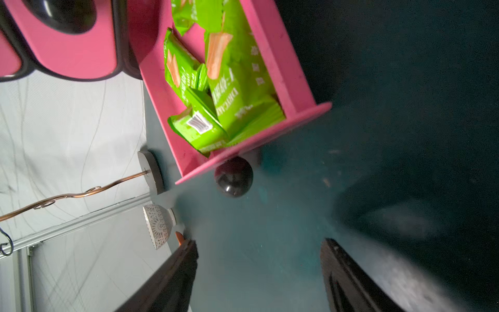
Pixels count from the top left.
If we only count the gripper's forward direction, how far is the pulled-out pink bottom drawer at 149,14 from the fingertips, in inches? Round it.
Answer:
6in.
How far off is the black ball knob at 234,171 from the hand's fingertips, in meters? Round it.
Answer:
0.05m.
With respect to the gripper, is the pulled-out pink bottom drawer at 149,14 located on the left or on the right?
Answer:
Left.
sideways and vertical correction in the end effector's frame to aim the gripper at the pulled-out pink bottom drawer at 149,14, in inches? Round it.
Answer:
4in to the left; 5in up.
